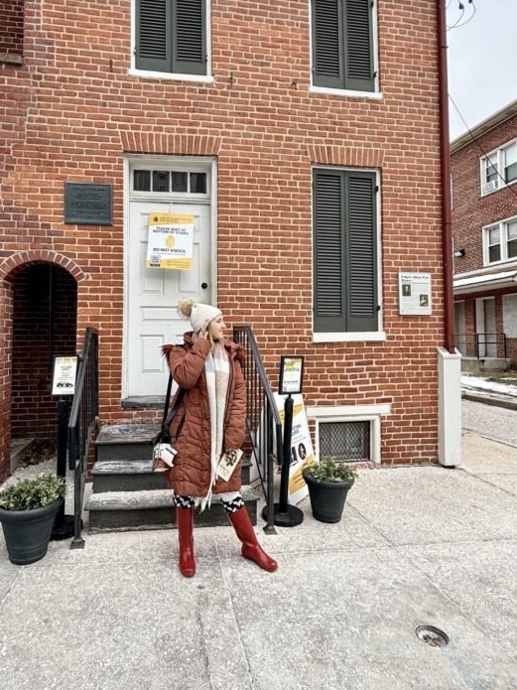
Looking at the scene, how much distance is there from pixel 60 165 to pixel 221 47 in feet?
7.60

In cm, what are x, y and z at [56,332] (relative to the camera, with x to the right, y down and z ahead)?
(-267, -17, 568)

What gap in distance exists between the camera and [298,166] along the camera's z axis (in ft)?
17.3

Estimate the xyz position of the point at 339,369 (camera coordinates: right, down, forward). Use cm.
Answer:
(92, 28, 542)

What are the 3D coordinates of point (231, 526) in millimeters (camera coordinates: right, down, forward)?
(-243, 1518, 3856)

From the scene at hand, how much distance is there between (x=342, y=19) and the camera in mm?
5541

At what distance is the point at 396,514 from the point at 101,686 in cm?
292

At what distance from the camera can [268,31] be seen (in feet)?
17.0

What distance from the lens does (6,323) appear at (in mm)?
4452

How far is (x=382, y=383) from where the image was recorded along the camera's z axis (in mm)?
5595

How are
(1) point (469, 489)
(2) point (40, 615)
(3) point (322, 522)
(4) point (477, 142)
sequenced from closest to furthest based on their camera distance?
(2) point (40, 615) < (3) point (322, 522) < (1) point (469, 489) < (4) point (477, 142)

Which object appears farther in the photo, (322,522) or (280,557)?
(322,522)

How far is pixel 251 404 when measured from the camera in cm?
452

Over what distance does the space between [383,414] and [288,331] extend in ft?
5.05

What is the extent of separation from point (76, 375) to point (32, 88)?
10.4 ft

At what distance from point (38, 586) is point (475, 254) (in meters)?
20.5

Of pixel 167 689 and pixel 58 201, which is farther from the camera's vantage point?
pixel 58 201

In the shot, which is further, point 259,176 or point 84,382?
point 259,176

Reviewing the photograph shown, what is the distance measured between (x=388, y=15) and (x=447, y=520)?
5.83 m

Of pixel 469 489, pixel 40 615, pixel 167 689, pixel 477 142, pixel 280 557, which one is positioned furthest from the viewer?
pixel 477 142

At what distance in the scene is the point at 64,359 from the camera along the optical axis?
145 inches

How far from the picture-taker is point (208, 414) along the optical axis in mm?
3036

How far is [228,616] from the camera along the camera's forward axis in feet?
8.72
